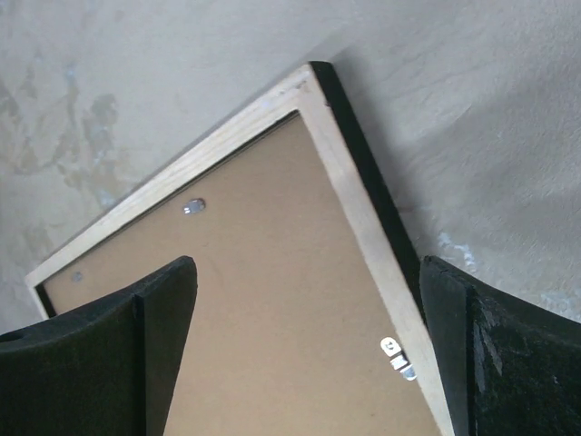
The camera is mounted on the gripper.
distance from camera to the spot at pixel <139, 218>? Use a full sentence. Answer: The spot at pixel <139, 218> appears at a camera distance of 0.314 meters.
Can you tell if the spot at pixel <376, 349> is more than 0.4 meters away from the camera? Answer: nope
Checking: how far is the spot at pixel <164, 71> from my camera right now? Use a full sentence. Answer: The camera's distance to the spot at pixel <164, 71> comes out to 0.255 meters.
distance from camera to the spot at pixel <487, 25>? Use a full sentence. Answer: The distance from the camera to the spot at pixel <487, 25> is 0.143 meters.
